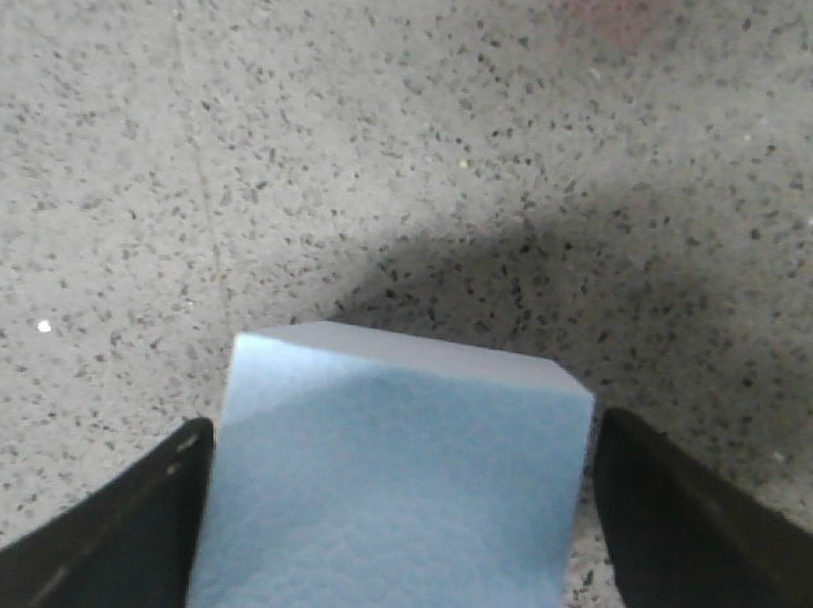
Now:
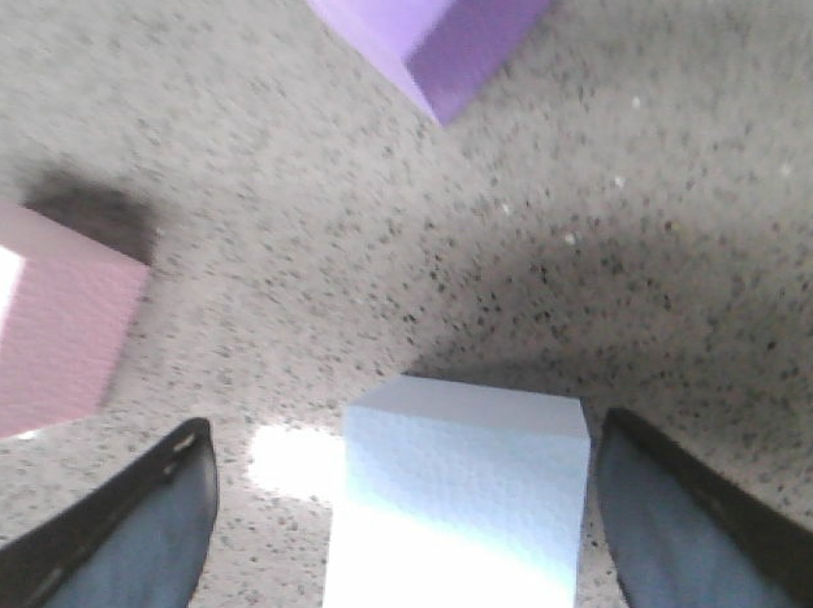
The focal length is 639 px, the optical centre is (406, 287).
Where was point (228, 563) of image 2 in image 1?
out of view
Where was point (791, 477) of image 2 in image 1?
out of view
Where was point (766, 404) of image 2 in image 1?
out of view
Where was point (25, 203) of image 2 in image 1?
out of view
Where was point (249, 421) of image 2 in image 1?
out of view
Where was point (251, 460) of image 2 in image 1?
out of view
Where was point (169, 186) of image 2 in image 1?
out of view
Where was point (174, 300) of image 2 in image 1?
out of view
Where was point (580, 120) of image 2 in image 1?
out of view
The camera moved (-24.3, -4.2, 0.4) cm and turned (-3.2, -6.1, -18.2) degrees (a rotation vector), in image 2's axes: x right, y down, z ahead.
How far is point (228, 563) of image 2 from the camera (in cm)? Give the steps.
In image 1: out of view, so can't triangulate
Depth ≈ 22.7 cm
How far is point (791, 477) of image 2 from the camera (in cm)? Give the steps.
In image 1: out of view, so can't triangulate
Depth ≈ 19.1 cm
